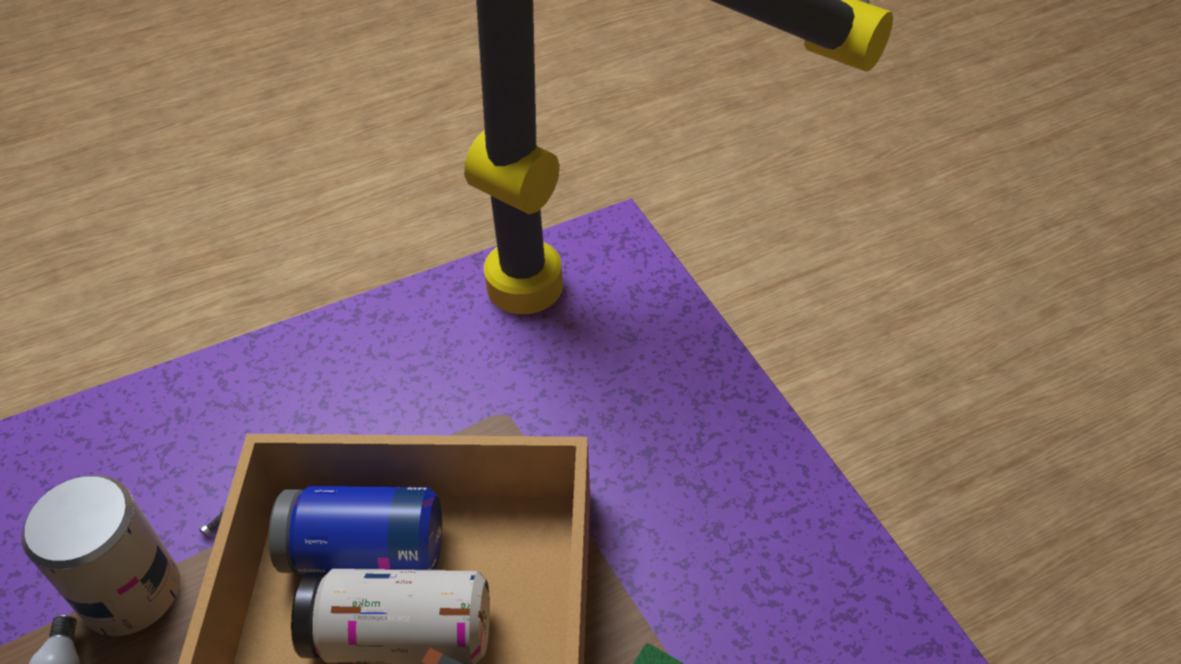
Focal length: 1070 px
> Tell me if the bulb located at (59, 643) is beyond 40 centimeters from the camera. Reply YES or NO.
YES
> I need the actual distance from the can located at (101, 554) to the jar located at (355, 529), not the on-screen one. Reply in plain English.
The distance from the can located at (101, 554) to the jar located at (355, 529) is 16.7 centimeters.
> what is distance of the jar located at (355, 529) to the camera
Reply in plain English.
The jar located at (355, 529) has a depth from the camera of 76.5 centimeters.
